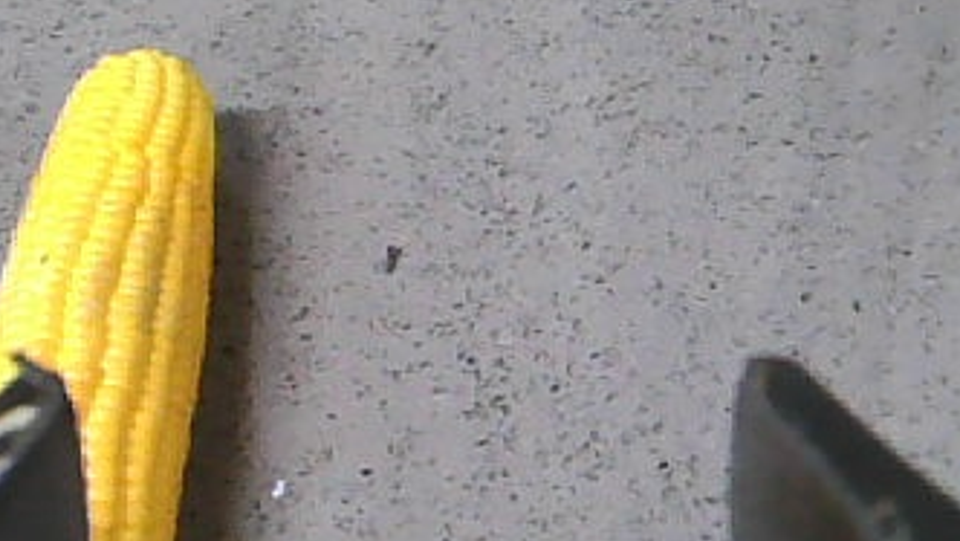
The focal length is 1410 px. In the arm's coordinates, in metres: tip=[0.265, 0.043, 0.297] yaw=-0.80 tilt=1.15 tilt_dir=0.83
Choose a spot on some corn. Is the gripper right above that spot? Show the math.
Corn: pixel (122, 253)
Where the gripper would land: below the picture
Offset right in the picture ~ -0.081 m
Offset up in the picture ~ 0.136 m
Picture right, in the arm's axes = (cos(yaw), sin(yaw)) = (cos(-0.80), sin(-0.80)) = (0.697, -0.717)
Picture up, in the arm's axes = (-sin(yaw), cos(yaw)) = (0.717, 0.697)
Move = offset right * picture right + offset up * picture up = -0.081 * (0.697, -0.717) + 0.136 * (0.717, 0.697) = (0.041, 0.153) m
Target = tip + move = (0.265, 0.043) + (0.041, 0.153) = (0.306, 0.196) m
Length of the move = sqrt(0.041**2 + 0.153**2) = 0.158 m
Lined up (within 0.02 m)? 0.158 >= 0.02, so no
